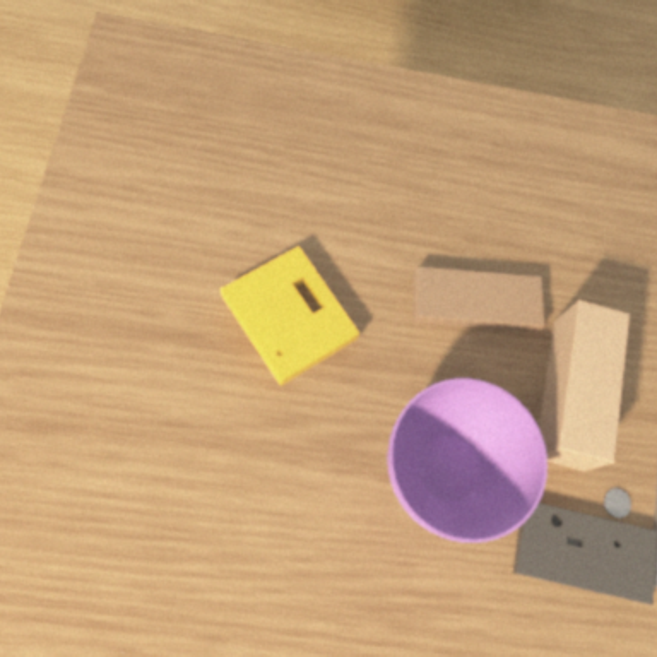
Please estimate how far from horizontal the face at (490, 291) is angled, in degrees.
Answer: 0 degrees.
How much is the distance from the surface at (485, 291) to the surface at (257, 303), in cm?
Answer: 18.1 centimeters.
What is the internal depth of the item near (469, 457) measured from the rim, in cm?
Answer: 5.5 centimeters.
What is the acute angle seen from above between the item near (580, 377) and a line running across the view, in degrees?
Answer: 75 degrees.
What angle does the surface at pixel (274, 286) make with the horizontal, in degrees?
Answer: 0 degrees.
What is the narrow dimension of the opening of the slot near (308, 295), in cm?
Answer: 1.2 centimeters.
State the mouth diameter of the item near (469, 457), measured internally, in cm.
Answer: 10.5 centimeters.
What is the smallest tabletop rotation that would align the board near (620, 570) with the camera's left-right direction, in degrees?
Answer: 14 degrees.
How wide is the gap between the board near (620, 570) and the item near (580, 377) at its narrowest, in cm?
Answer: 3.3 centimeters.
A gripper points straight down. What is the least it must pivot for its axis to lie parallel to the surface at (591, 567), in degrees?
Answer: 90 degrees.
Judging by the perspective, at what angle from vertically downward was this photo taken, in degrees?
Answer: 20 degrees.
